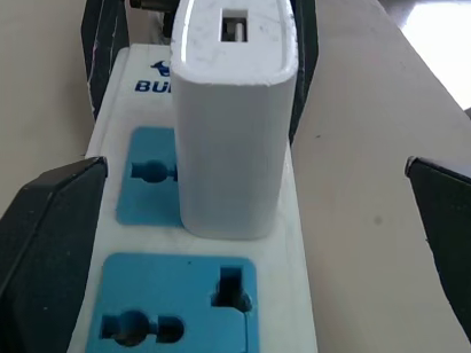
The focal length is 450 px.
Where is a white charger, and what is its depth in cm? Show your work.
Position in the image: (233, 106)
Edge pixels: (174, 106), (291, 112)
Apparent size = √((291 - 174)² + (112 - 106)²) = 117 px
Physical size ≈ 2.4 cm
Distance = focal length × physical size / apparent size = 450 × 2.4 / 117 = 9.2 cm
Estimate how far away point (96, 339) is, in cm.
9.2
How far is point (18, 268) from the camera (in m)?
0.062
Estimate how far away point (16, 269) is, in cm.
6.1
